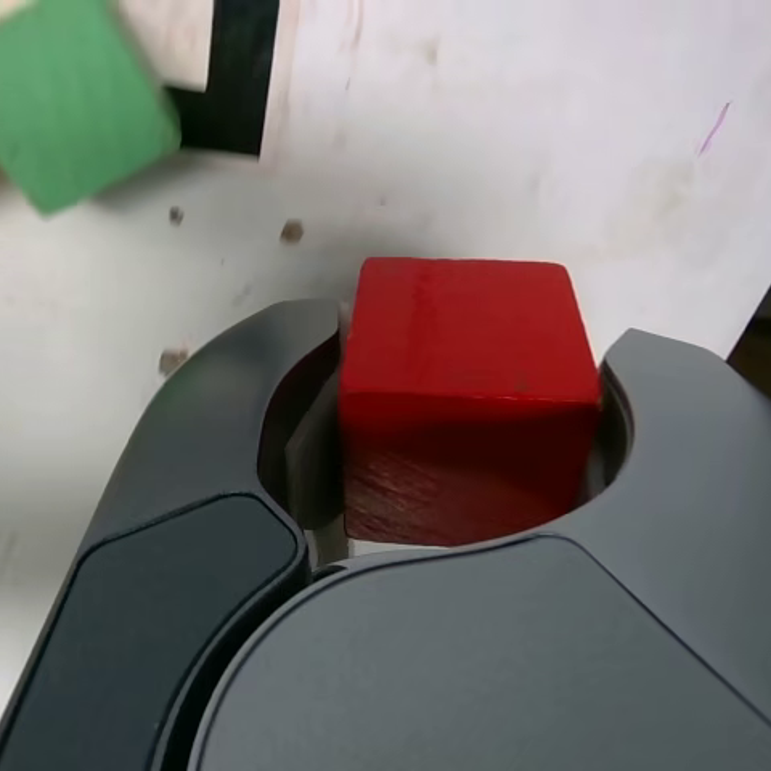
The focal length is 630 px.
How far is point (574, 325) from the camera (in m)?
0.103
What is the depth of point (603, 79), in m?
0.206
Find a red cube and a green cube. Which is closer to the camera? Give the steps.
Red cube: pixel (461, 394), depth ≈ 9.2 cm
Green cube: pixel (60, 101), depth ≈ 14.5 cm
Depths: 9.2 < 14.5
Closer: red cube
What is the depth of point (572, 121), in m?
0.212
